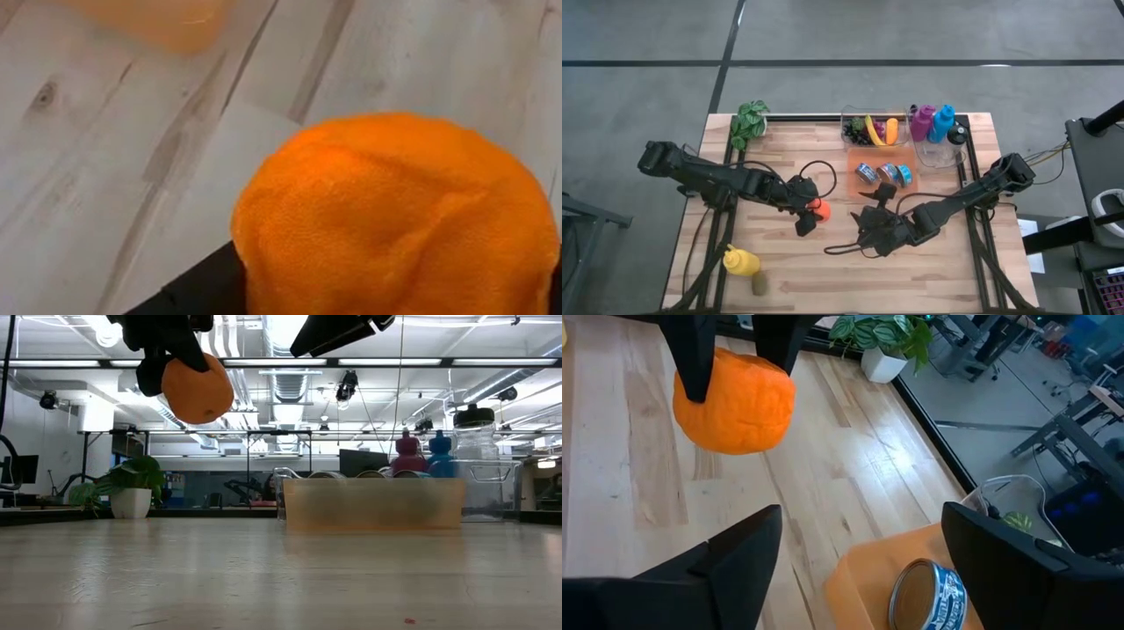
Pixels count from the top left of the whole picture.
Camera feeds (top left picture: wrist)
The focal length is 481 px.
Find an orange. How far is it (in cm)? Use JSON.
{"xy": [394, 262], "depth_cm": 8.1}
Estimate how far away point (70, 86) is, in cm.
24.8
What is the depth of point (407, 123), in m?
0.09
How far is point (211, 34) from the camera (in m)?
0.27
